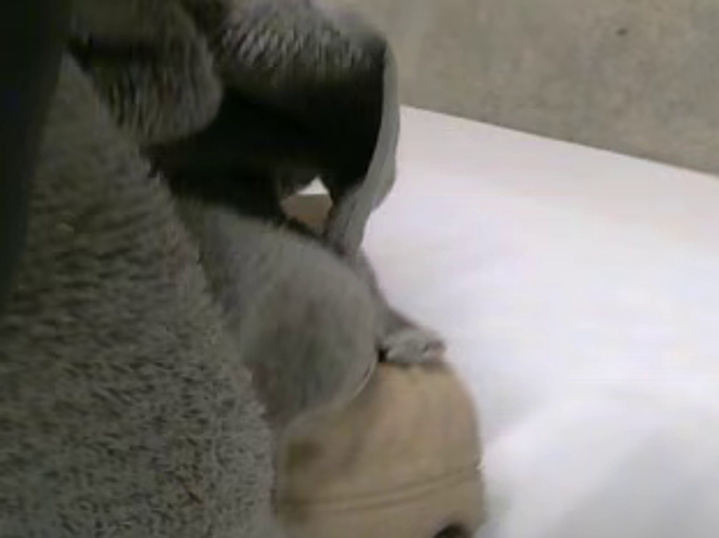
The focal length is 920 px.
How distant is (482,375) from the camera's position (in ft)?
1.30

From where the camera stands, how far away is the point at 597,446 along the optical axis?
0.35 metres

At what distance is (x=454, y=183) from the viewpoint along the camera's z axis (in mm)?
651

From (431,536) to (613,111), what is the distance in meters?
0.58

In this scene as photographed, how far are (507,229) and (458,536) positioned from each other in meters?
0.33

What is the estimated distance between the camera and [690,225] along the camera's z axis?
586 millimetres

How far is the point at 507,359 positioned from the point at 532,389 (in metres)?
0.03

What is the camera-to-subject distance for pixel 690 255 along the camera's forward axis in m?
0.53

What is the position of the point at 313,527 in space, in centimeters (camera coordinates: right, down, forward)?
(-1.1, 6.1, 21.7)

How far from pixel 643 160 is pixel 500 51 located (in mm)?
169

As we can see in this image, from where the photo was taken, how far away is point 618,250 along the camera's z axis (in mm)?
534

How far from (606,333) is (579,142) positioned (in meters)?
0.38

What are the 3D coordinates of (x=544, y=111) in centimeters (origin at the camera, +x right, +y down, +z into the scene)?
(16.5, -14.0, 79.8)

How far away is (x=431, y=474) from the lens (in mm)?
238

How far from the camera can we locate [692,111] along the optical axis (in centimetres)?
70.7

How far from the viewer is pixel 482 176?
2.186ft

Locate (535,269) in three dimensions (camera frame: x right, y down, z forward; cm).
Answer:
(9.8, 0.0, 50.4)

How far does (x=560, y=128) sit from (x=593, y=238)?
0.27 meters
